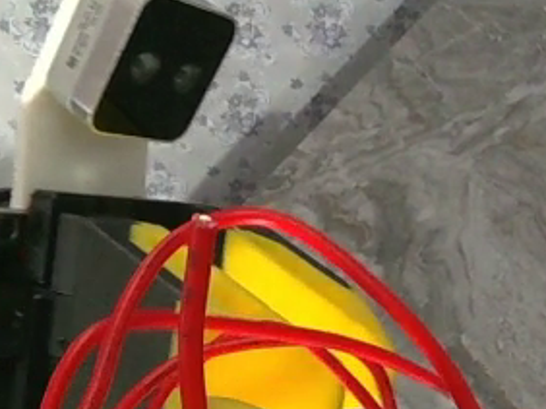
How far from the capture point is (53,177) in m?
0.213

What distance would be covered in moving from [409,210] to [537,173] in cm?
9.1

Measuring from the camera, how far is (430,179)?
0.557 meters

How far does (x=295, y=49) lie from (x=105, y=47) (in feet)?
1.772

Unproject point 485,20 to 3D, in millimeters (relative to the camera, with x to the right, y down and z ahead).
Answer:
(169, -149, 625)

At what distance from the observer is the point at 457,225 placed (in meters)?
0.515

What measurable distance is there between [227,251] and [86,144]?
0.052m

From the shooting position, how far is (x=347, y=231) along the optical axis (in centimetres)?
58.2

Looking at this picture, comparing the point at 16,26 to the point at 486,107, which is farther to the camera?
the point at 16,26

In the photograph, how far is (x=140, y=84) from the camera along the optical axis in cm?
20.6

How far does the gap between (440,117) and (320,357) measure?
45.3 centimetres

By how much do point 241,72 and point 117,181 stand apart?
49.7 centimetres

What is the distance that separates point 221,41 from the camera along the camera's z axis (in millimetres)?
221

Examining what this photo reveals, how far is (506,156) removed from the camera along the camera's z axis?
0.524 meters

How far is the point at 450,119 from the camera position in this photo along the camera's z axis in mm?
583

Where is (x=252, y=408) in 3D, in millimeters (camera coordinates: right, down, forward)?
(-3, 24, 90)

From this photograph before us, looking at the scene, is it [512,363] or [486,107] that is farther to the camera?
[486,107]

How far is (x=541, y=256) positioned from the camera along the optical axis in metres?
0.461

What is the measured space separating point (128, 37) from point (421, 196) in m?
0.387

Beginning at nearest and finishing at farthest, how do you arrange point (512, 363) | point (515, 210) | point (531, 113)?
point (512, 363), point (515, 210), point (531, 113)

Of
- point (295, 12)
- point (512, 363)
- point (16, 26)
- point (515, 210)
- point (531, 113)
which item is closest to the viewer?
point (512, 363)

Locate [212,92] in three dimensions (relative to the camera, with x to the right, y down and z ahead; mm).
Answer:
(-58, -106, 707)

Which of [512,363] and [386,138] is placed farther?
[386,138]
